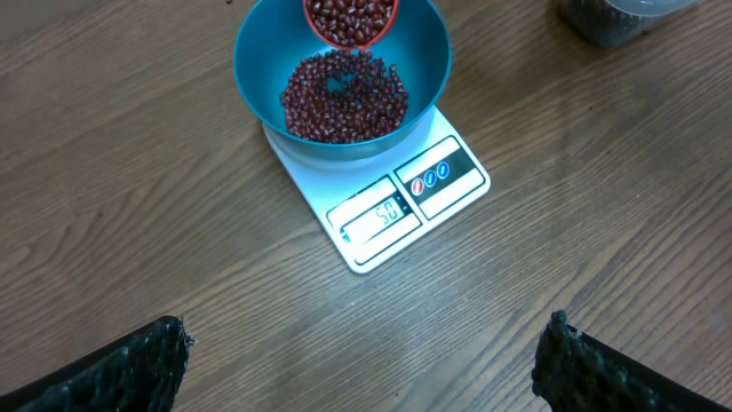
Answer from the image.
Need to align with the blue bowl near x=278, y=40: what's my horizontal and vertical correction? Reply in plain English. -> Move 7.7 cm left and 6.0 cm up.
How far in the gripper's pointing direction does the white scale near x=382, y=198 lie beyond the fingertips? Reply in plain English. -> Approx. 23.0 cm.
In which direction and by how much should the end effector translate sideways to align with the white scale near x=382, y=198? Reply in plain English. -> Roughly 1.4 cm right.
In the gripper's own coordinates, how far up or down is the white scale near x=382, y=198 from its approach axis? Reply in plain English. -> You'd move 6.7 cm down.
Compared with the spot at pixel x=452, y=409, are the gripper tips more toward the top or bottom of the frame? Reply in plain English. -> The gripper tips are closer to the top edge than the spot at pixel x=452, y=409.
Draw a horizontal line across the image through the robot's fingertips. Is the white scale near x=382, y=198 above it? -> Yes.
